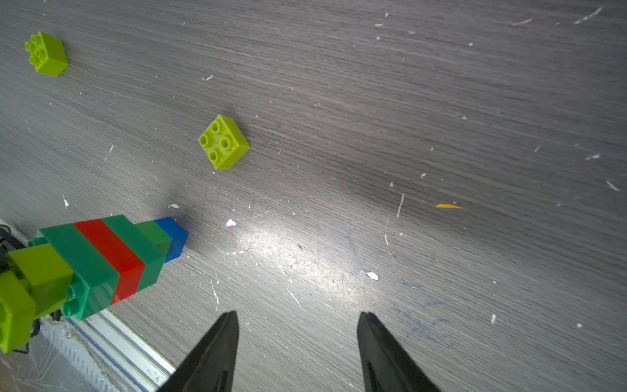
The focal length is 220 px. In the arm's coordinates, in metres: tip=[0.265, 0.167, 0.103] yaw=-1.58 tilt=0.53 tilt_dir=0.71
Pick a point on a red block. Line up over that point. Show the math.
Red block: at (112, 258)
Going straight down, the gripper lands at: (345, 254)
Error right in the image ≈ -0.166 m
Error up in the image ≈ 0.000 m
Image right, in the arm's axes = (cos(yaw), sin(yaw)) = (cos(-1.58), sin(-1.58)) = (-0.009, -1.000)
Image up, in the arm's axes = (-sin(yaw), cos(yaw)) = (1.000, -0.009)
Move = error right * image right + error up * image up = -0.166 * (-0.009, -1.000) + 0.000 * (1.000, -0.009) = (0.001, 0.166) m
Goal = tip + move = (0.265, 0.167) + (0.001, 0.166) = (0.266, 0.333) m
Length of the move = sqrt(0.001^2 + 0.166^2) = 0.166 m
Lined up already (within 0.02 m)? 0.166 >= 0.02, so no
